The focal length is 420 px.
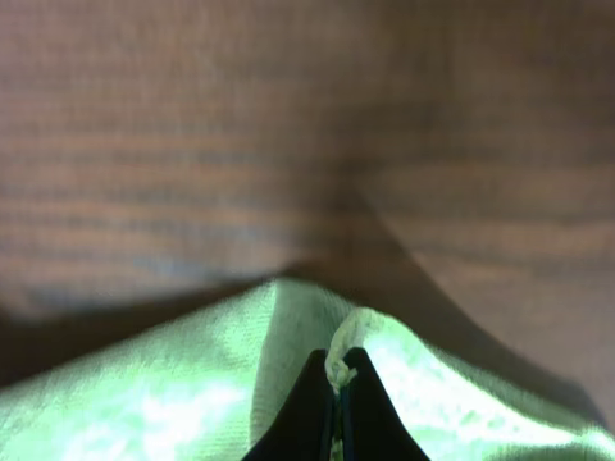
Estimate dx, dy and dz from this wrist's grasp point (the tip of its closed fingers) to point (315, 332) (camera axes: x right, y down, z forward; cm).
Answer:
(-0.2, 0.7, 7.4)

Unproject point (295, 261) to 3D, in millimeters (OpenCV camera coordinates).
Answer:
(-5, 13, 176)

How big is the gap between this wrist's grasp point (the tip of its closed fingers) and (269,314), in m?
0.082

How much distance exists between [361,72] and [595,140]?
10.8 cm

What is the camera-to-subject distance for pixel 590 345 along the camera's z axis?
0.571 ft

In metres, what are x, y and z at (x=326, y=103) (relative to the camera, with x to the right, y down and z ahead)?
(0.008, -0.054, 0.176)

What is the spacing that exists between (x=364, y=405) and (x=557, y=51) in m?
0.184

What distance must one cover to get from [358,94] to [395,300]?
0.293 feet

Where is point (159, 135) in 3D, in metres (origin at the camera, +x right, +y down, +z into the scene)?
(-0.061, -0.040, 0.177)

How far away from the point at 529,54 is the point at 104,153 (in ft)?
0.614

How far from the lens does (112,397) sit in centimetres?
17.4

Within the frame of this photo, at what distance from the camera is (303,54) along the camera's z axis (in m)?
0.176

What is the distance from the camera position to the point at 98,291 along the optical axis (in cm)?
17.6

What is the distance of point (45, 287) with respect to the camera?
17.7 centimetres

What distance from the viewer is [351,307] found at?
0.576 ft

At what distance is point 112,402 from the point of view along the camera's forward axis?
17.4cm

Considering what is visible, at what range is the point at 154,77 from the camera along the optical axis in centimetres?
17.7

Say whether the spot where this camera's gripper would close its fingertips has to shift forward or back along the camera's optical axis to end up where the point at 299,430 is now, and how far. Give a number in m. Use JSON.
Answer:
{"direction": "back", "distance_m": 0.035}

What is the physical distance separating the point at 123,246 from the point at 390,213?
0.367 ft

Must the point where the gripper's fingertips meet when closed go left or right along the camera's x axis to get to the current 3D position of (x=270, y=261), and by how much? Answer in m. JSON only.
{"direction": "left", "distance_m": 0.021}

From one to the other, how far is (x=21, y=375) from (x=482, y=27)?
244mm

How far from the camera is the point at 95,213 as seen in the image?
0.580 feet
